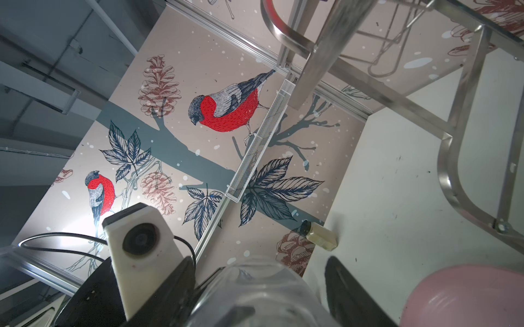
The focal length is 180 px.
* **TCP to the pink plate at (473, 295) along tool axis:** 6.2 cm.
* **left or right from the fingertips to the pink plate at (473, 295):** Right.
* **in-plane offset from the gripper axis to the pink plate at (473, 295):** Right 25.3 cm, down 14.4 cm.
